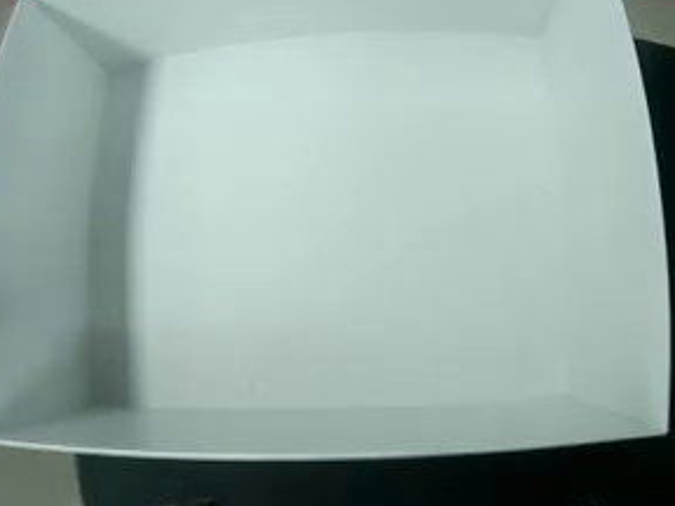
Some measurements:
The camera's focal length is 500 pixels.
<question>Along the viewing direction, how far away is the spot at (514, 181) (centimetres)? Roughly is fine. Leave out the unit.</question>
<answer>34</answer>
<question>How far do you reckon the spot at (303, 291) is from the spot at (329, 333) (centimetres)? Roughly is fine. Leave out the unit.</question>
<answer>3</answer>
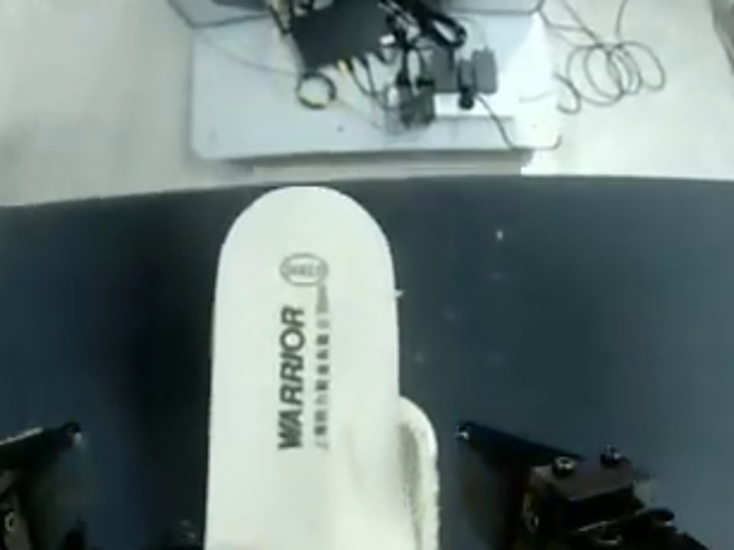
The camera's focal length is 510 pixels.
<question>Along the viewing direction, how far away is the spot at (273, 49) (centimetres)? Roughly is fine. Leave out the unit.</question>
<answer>102</answer>
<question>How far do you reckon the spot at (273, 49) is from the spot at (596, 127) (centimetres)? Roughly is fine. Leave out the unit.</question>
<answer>77</answer>
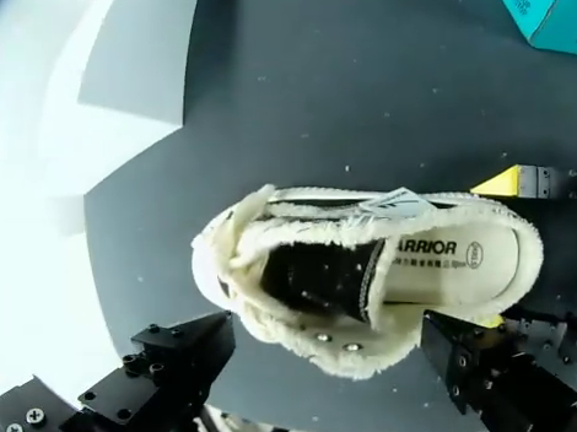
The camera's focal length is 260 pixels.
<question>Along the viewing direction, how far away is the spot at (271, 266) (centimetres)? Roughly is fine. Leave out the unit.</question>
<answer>16</answer>
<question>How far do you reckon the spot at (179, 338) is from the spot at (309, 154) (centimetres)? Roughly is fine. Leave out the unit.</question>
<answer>17</answer>
